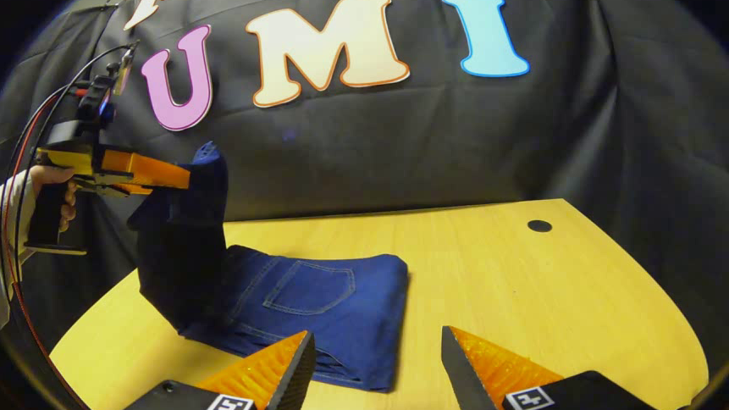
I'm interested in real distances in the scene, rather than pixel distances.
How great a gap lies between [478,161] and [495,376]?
1.887ft

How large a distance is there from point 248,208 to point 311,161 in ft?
0.824

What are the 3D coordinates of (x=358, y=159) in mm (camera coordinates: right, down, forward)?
(-14, -119, 619)

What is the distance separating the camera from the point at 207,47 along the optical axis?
0.525 meters

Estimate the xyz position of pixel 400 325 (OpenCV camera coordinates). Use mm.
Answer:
(43, 170, 303)

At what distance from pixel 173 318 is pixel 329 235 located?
0.390m

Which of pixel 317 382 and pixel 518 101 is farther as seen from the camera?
pixel 518 101

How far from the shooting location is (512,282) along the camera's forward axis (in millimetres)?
342

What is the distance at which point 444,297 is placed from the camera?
349 millimetres

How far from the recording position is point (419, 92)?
53.4 cm

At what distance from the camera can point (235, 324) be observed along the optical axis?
0.318m

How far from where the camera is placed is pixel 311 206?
2.271 feet

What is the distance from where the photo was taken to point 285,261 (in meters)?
0.436

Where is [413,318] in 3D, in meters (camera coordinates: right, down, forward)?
(0.064, 0.169, 0.323)

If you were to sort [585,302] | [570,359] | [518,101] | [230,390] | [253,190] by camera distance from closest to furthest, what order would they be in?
[230,390] < [570,359] < [585,302] < [518,101] < [253,190]

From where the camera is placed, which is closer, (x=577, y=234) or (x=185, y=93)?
(x=577, y=234)

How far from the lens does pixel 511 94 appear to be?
1.627 feet

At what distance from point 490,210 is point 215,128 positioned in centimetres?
73.5

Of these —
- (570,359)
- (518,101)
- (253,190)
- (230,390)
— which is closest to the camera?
(230,390)

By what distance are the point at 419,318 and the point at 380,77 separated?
1.748ft

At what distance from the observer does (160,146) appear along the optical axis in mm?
649

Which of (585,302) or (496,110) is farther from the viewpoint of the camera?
(496,110)

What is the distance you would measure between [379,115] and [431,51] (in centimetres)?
20.9
